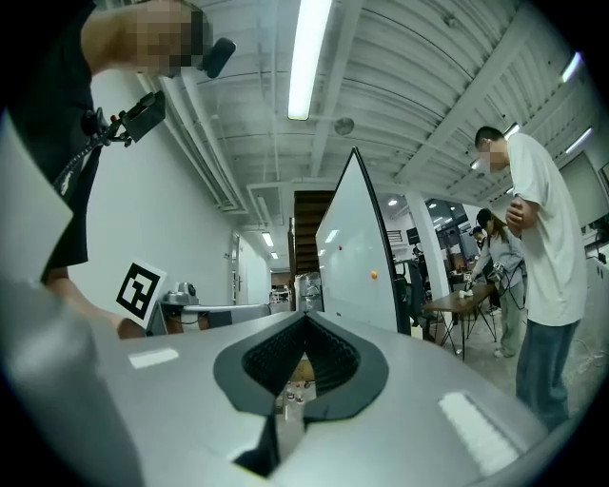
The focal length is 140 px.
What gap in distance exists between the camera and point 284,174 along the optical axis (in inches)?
90.13

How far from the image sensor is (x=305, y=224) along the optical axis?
3.161 metres

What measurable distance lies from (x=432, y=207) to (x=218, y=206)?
17.655 feet

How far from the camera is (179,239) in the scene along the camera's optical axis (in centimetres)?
144.0

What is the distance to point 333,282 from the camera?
3.598ft

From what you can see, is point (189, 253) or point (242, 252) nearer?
point (189, 253)

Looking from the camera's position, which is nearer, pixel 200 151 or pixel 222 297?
pixel 200 151

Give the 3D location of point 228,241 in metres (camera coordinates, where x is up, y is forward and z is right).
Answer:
(0.009, 2.863, -1.658)

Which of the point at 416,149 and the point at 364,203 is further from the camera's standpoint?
the point at 416,149

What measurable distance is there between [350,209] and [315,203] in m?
2.203

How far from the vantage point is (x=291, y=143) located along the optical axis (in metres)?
1.725

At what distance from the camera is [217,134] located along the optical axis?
134.8cm

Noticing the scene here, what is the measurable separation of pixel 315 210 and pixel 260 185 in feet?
4.016

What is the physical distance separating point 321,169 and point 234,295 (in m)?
3.072

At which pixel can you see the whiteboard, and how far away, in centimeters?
[354,256], 69.0 centimeters

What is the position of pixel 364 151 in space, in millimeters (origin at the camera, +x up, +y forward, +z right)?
(1394, 1919, 911)

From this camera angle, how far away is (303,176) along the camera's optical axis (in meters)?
2.244

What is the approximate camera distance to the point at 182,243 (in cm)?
149.4
